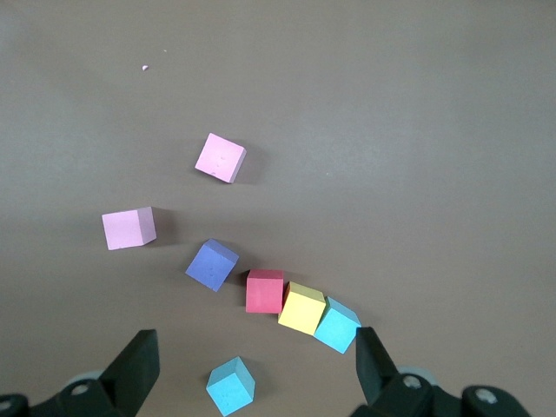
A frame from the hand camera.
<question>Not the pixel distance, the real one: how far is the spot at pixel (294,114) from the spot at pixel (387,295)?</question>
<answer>around 37.0 centimetres</answer>
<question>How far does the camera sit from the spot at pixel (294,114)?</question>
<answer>around 59.0 centimetres</answer>
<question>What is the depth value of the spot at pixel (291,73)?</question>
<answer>around 58.4 centimetres</answer>
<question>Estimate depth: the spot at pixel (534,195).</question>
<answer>around 59.2 centimetres</answer>
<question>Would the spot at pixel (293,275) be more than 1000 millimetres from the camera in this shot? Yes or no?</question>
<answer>no</answer>
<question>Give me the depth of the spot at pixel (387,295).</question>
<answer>around 61.5 centimetres</answer>
